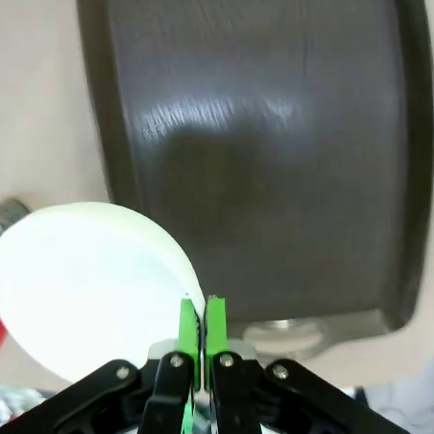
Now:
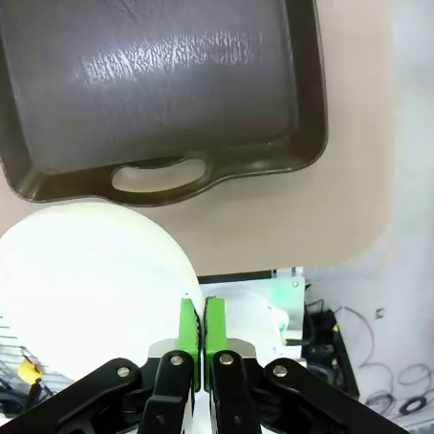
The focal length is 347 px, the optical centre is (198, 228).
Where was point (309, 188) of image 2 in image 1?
[390, 335]
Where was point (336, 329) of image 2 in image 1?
hidden
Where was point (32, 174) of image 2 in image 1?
hidden
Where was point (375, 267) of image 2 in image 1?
hidden
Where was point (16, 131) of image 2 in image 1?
hidden
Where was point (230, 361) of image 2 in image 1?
on the gripper
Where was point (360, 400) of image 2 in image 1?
out of view
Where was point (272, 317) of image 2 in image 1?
hidden
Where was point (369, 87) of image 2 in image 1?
out of view
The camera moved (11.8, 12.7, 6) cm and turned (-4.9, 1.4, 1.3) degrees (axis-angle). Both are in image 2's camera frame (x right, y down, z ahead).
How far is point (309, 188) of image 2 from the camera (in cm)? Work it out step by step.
In image 1: (390, 335)
Lens distortion: too large to triangulate
Estimated depth ≈ 30.8 cm
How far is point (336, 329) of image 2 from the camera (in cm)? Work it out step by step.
In image 1: hidden, so can't triangulate
Estimated depth ≈ 139.3 cm
